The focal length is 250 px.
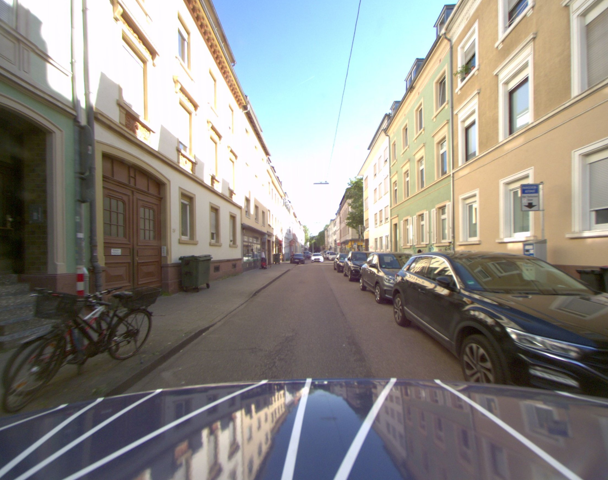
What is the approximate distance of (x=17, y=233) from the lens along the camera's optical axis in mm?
4942

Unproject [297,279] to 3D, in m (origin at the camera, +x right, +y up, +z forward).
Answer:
(-0.36, -2.42, 14.91)

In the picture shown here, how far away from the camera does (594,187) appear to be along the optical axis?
19.1 ft

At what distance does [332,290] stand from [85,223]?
8239 mm

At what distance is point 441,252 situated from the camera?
41.3 feet

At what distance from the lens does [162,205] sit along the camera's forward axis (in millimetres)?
8658

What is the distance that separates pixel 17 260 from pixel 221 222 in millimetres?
9213

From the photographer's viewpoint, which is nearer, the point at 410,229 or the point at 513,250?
the point at 513,250

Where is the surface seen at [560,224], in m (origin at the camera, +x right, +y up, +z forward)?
(6.71, 0.40, 6.39)

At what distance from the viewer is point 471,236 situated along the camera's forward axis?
1072 cm

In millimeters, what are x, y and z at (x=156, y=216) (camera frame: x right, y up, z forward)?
(-4910, 756, 8479)

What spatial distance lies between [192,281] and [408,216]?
14.2m

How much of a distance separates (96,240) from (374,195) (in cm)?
2526

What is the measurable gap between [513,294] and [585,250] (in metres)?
4.10

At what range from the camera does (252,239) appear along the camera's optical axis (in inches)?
820

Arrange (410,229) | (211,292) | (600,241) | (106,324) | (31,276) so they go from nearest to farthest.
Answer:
(106,324), (31,276), (600,241), (211,292), (410,229)

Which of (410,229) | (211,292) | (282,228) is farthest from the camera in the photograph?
(282,228)

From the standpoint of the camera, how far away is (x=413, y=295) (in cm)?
400

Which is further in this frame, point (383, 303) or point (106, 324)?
point (383, 303)

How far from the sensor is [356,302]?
8053 millimetres

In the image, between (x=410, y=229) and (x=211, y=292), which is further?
(x=410, y=229)

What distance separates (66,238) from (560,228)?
11681 mm

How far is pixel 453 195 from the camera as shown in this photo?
450 inches
